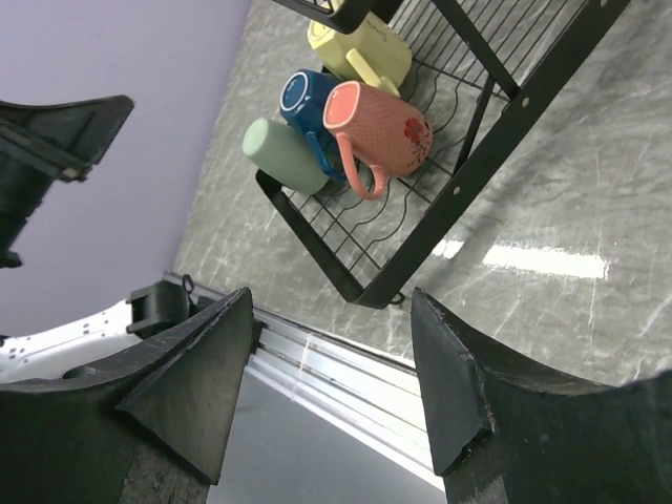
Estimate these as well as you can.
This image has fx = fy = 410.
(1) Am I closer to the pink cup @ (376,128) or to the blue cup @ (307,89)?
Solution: The pink cup
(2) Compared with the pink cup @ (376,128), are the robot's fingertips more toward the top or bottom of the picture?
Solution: Bottom
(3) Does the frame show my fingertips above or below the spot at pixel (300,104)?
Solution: Below
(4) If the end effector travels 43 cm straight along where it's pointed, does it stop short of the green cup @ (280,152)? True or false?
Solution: False
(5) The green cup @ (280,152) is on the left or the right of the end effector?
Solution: Left
